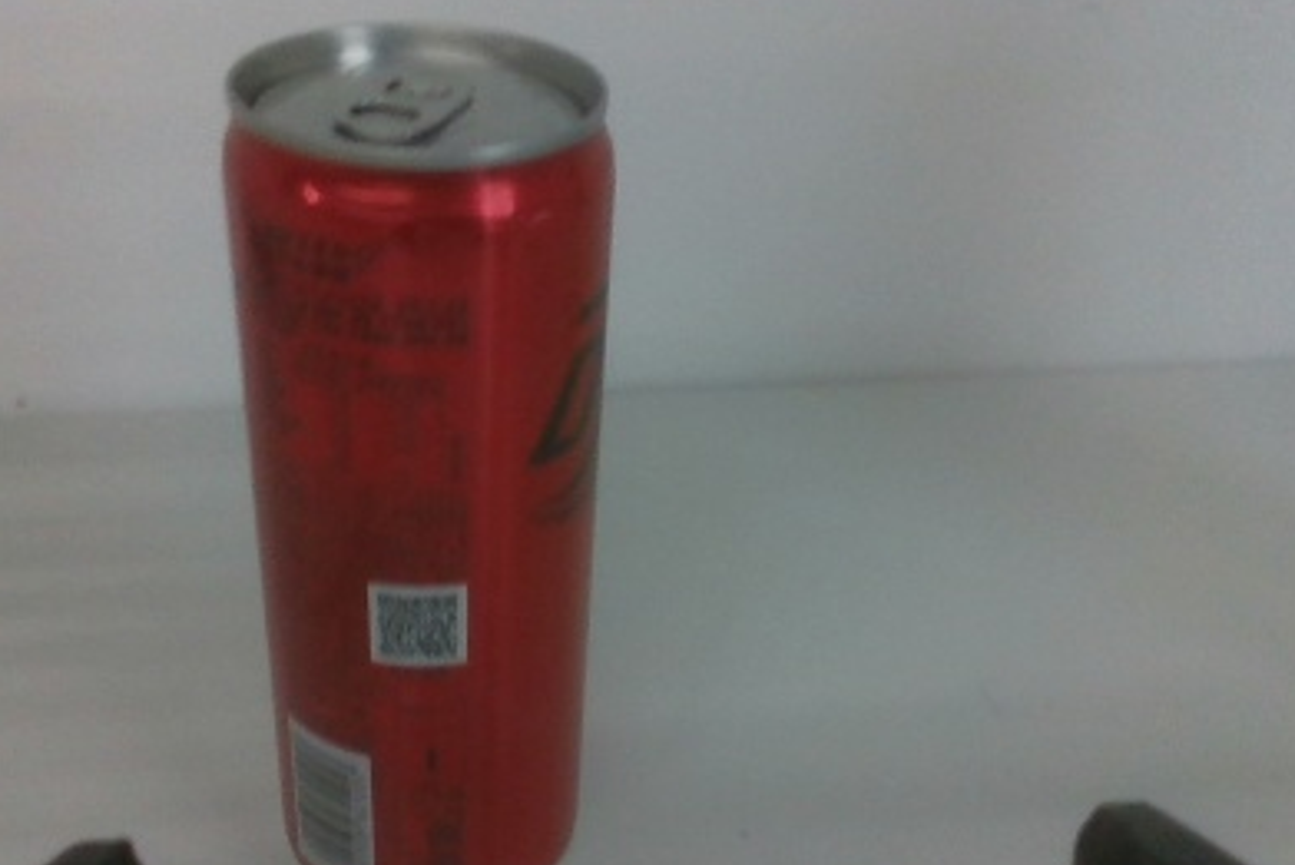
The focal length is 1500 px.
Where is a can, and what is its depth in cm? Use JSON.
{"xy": [415, 173], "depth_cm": 18.3}
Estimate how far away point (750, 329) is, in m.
0.46
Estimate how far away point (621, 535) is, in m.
0.40
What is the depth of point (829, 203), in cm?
43.6
